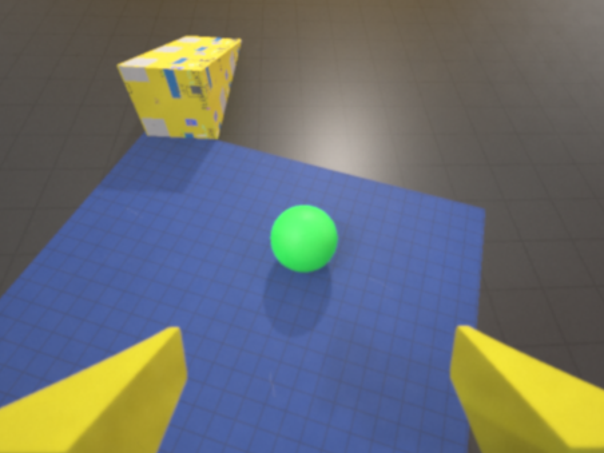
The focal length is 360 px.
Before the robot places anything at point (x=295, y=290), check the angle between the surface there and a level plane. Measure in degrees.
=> 0°
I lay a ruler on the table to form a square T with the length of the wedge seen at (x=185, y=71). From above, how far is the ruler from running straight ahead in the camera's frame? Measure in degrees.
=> 87°
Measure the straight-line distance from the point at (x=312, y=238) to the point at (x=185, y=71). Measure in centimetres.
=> 14.8cm
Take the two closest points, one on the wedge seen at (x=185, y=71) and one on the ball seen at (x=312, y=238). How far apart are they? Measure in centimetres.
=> 11.0cm
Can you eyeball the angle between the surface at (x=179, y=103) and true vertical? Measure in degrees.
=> 0°
